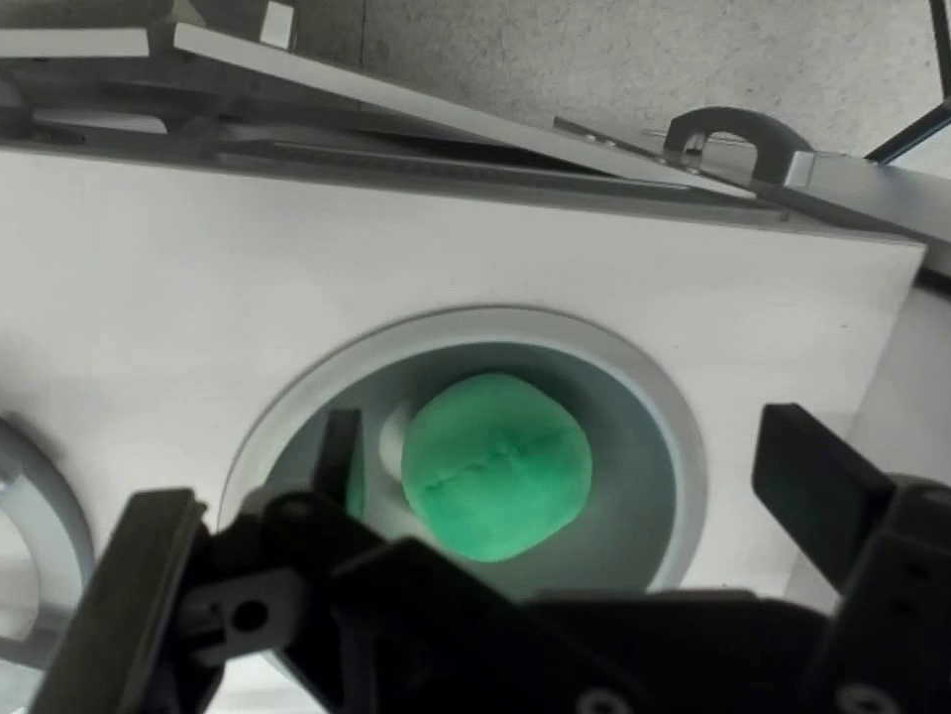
Question: Give me the width of the green sponge, please. Give it in cm.
Answer: 5.6

Question: what is distance of the green sponge to the camera
Give it in cm.
Answer: 20.9

Question: Please give distance of the green sponge at (496,467) from the sink at (493,325). Give it in cm.
Answer: 4.1

